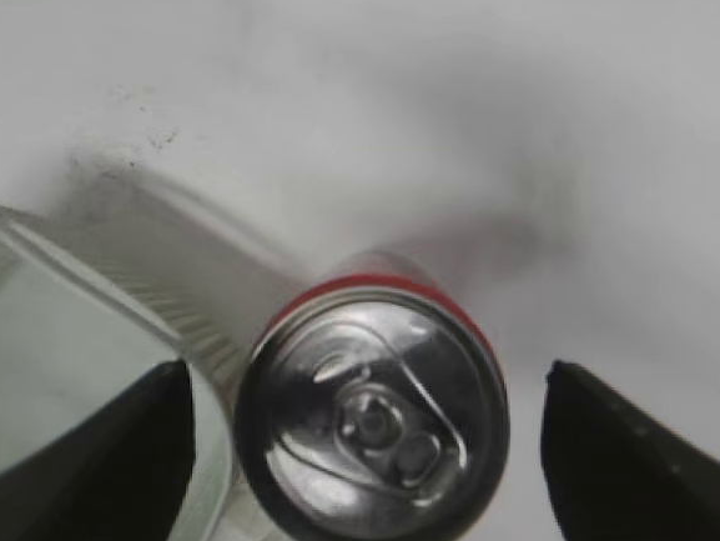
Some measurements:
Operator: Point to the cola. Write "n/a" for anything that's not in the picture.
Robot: (371, 439)
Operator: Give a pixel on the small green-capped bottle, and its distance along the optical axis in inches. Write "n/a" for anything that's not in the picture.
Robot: n/a
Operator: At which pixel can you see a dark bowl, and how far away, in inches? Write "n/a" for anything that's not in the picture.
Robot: n/a
